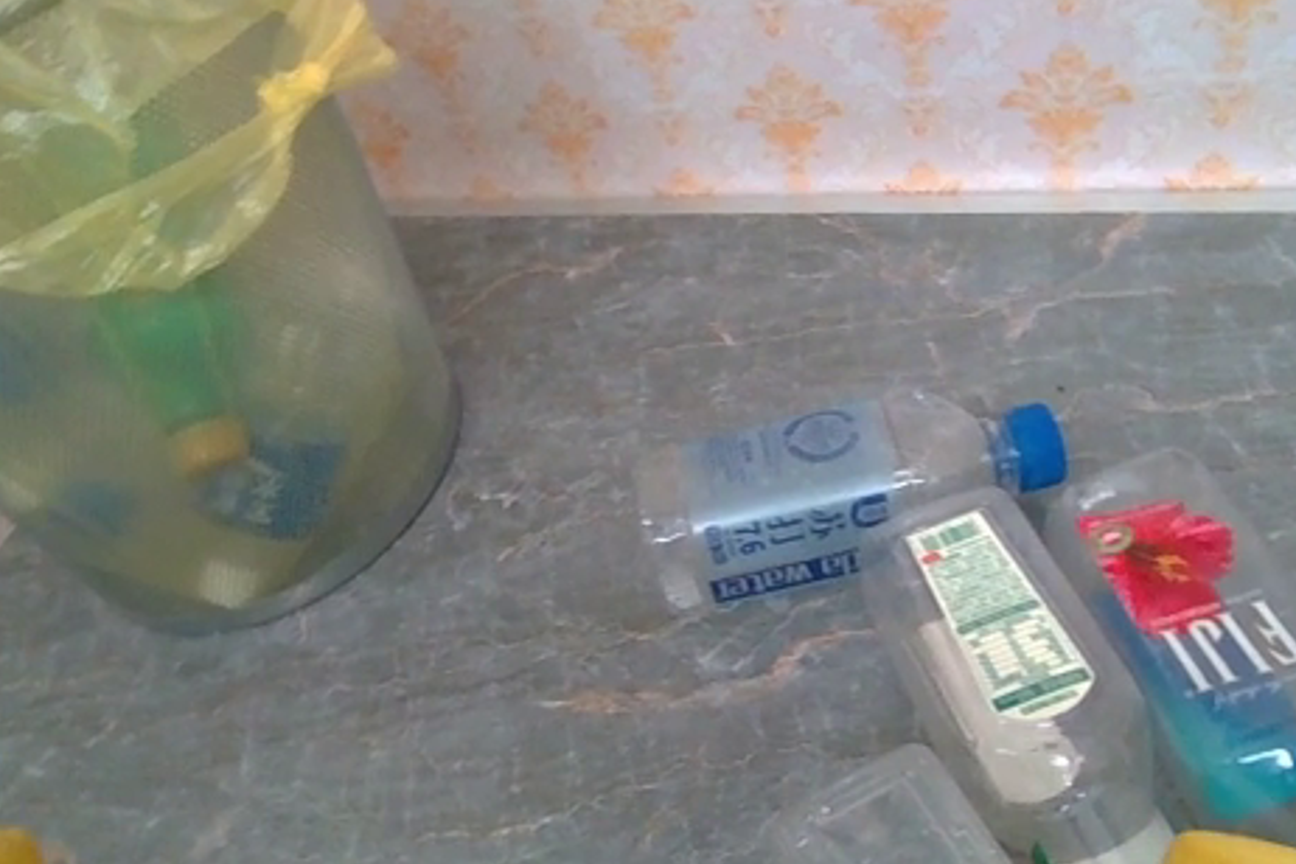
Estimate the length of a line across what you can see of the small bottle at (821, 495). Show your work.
Real size ≈ 15.7 cm
Opposite edges: (647, 538), (1061, 437)
Apparent size = √((1061 - 647)² + (538 - 437)²) = 426 px
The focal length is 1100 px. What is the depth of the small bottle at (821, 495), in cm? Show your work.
Distance = focal length · real size / apparent size = 1100 · 15.7 / 426 = 40.5 cm
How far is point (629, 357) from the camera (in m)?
0.563
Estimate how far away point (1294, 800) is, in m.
0.297
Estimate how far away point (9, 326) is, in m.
0.359
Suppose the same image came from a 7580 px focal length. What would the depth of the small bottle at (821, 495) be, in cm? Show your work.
Distance = focal length · real size / apparent size = 7580 · 15.7 / 426 = 279.4 cm
